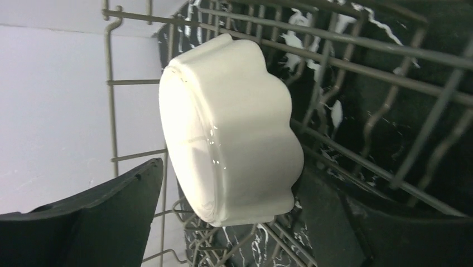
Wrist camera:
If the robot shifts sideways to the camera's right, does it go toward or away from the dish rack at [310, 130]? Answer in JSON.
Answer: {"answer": "toward"}
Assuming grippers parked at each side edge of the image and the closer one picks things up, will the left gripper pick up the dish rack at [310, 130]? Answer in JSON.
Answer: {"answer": "no"}
